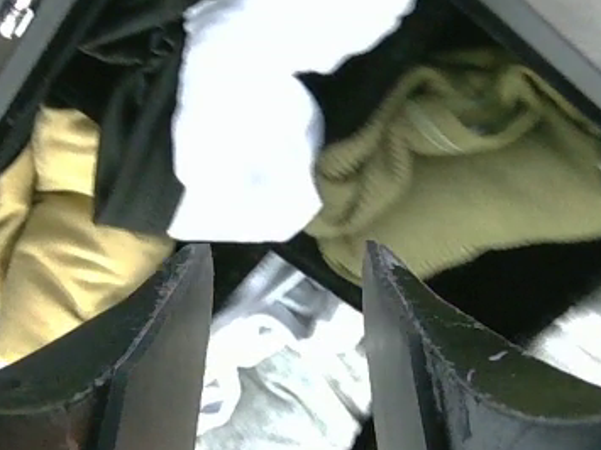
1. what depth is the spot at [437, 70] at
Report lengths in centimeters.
The depth is 16.3 centimeters.
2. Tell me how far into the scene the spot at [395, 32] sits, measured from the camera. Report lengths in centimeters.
Close to 15.7 centimeters.
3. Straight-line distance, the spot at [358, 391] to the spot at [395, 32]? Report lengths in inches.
Roughly 4.7 inches.
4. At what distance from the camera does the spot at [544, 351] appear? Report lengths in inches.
Its depth is about 8.0 inches.
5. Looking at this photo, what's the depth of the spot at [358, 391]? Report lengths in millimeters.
It's roughly 220 millimeters from the lens.
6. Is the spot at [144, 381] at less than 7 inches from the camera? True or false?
true
